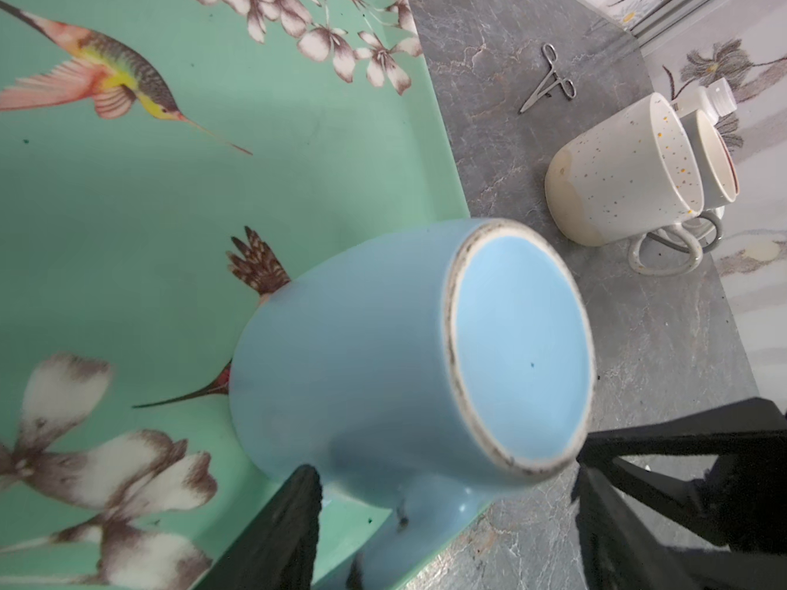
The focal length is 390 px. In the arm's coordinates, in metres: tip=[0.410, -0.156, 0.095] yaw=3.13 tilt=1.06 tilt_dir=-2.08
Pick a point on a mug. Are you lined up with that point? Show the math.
Mug: pixel (624, 188)
Where the gripper would land if lowered vertically: (449, 487)
Error right in the image ≈ 0.172 m
Error up in the image ≈ 0.160 m
Image right, in the arm's axes = (cos(yaw), sin(yaw)) = (cos(3.13), sin(3.13)) = (-1.000, 0.012)
Image up, in the arm's axes = (-sin(yaw), cos(yaw)) = (-0.012, -1.000)
Move = error right × image right + error up × image up = 0.172 × (-1.000, 0.012) + 0.160 × (-0.012, -1.000) = (-0.174, -0.158) m
Target = tip + move = (0.410, -0.156) + (-0.174, -0.158) = (0.236, -0.314) m
Length of the move = √((-0.174)² + (-0.158)²) = 0.235 m
Lined up (within 0.02 m)? 0.235 ≥ 0.02, so no
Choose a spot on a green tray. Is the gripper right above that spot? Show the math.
Green tray: pixel (60, 222)
Where the gripper would land if lowered vertically: (449, 487)
Error right in the image ≈ -0.092 m
Error up in the image ≈ 0.068 m
Image right, in the arm's axes = (cos(yaw), sin(yaw)) = (cos(3.13), sin(3.13)) = (-1.000, 0.012)
Image up, in the arm's axes = (-sin(yaw), cos(yaw)) = (-0.012, -1.000)
Move = error right × image right + error up × image up = -0.092 × (-1.000, 0.012) + 0.068 × (-0.012, -1.000) = (0.091, -0.069) m
Target = tip + move = (0.410, -0.156) + (0.091, -0.069) = (0.501, -0.225) m
Length of the move = √(0.091² + (-0.069)²) = 0.114 m
Lined up (within 0.02 m)? 0.114 ≥ 0.02, so no
